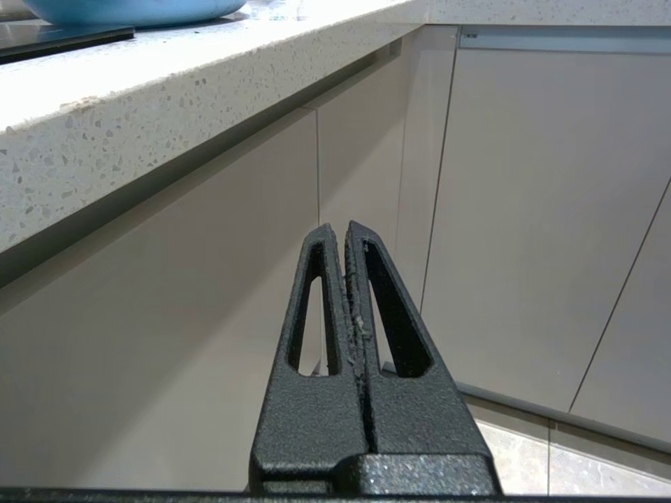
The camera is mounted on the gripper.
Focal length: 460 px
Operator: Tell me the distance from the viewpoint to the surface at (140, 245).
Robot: 225 mm or so.
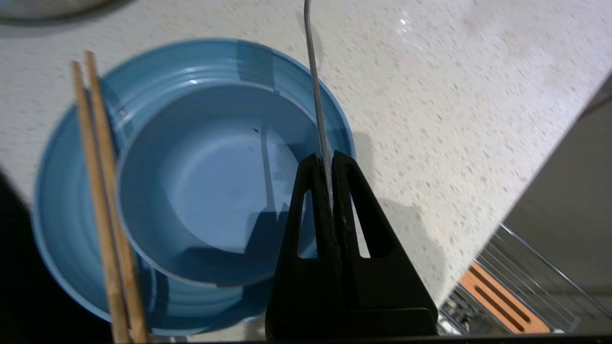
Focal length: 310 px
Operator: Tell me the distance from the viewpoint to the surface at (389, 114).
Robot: 244 mm or so.
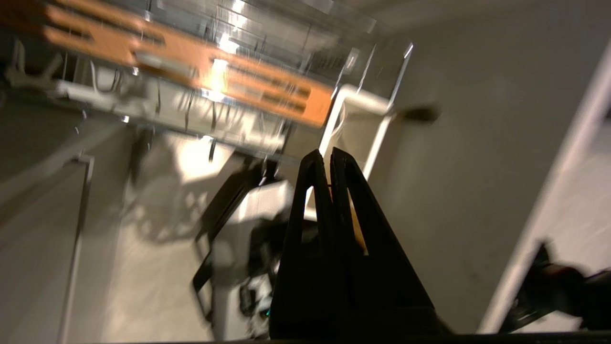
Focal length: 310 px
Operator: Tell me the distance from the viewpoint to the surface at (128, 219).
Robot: 924 mm or so.
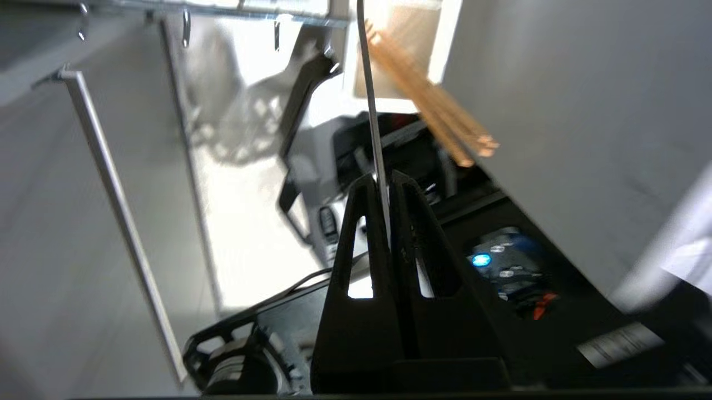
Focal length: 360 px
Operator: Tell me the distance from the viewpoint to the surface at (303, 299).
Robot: 435 mm or so.
